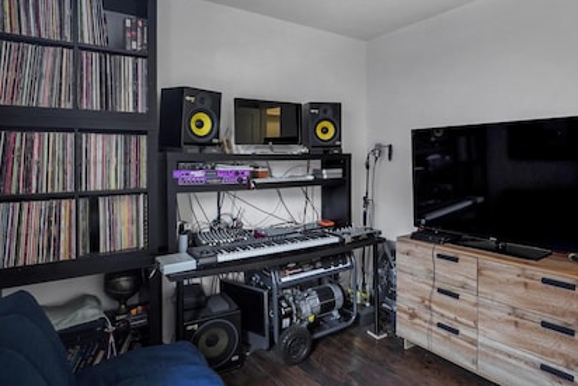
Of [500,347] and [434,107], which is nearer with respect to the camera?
[500,347]

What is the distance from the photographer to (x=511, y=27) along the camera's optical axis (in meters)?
2.31

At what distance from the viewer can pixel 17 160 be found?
2.18 m

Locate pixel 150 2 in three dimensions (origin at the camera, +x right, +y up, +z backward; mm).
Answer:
(-779, 1118, -2342)

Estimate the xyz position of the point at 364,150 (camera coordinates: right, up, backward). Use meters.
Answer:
(0.75, 0.42, -3.67)

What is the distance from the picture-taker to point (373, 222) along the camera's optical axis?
11.9 ft

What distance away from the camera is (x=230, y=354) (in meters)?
2.57

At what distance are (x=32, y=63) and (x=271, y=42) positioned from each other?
5.28 feet

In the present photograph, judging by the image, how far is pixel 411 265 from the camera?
2543 mm

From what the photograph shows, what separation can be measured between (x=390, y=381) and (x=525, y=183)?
4.70 feet

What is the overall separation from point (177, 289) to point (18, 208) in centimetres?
87

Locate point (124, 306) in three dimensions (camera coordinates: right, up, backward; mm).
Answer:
(-944, -664, -2539)

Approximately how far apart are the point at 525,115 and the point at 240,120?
1953 millimetres

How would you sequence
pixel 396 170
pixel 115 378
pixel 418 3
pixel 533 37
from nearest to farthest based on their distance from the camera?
pixel 115 378, pixel 533 37, pixel 418 3, pixel 396 170

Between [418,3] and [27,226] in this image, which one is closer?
[27,226]

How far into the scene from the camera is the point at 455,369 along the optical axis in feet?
7.81

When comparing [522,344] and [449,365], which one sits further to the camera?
[449,365]

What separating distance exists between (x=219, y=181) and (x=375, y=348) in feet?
5.17

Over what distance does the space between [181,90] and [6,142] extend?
34.8 inches

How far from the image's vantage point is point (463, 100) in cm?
268

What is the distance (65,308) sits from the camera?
2.52m

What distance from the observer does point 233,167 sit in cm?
274

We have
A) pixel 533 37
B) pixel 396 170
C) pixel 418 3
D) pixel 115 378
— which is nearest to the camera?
pixel 115 378
